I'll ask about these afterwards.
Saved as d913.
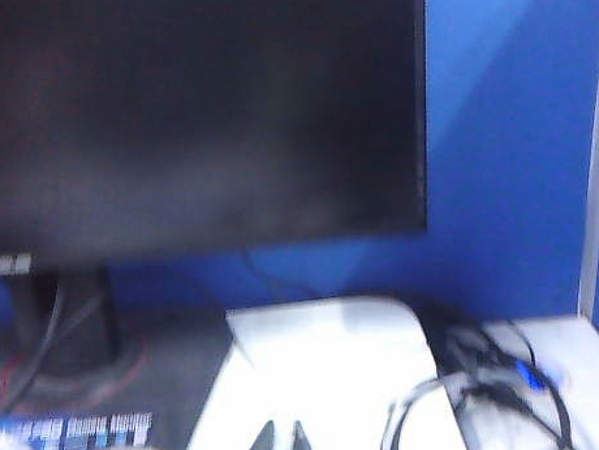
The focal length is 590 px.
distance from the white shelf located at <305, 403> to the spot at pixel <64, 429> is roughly 18.5 centimetres
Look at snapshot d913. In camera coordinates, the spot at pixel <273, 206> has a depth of 44.1 centimetres.
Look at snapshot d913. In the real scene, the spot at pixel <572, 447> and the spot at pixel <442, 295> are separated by 19.5 centimetres, point to point.
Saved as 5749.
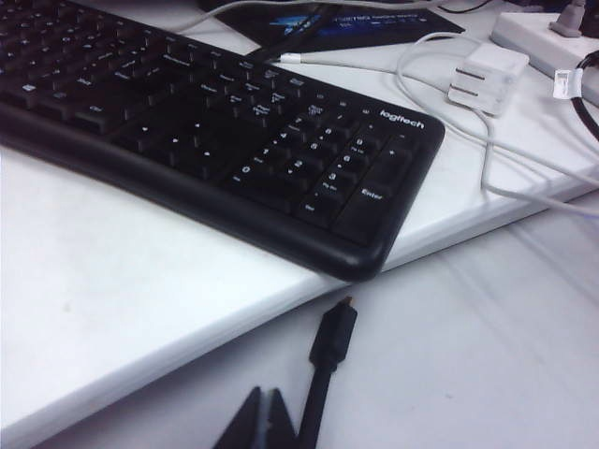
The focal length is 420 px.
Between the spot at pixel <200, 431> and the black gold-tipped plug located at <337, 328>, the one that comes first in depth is the spot at pixel <200, 431>.
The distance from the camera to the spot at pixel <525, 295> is 23.7 centimetres.
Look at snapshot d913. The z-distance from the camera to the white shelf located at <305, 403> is 48.5 centimetres.
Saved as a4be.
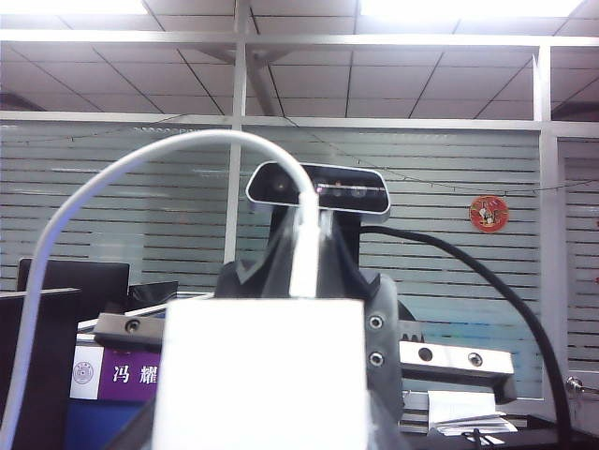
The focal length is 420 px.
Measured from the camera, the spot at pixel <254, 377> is 8.5 centimetres away.
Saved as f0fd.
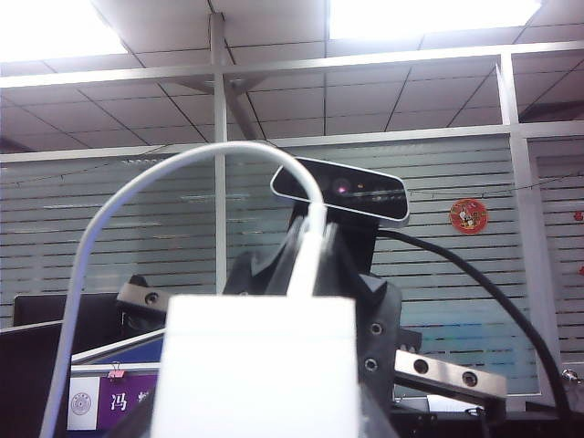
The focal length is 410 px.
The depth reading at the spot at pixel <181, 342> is 8.3 centimetres.
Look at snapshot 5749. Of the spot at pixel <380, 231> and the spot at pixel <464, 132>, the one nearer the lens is the spot at pixel <380, 231>.
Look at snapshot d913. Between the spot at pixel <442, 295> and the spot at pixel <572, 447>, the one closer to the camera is the spot at pixel <572, 447>.
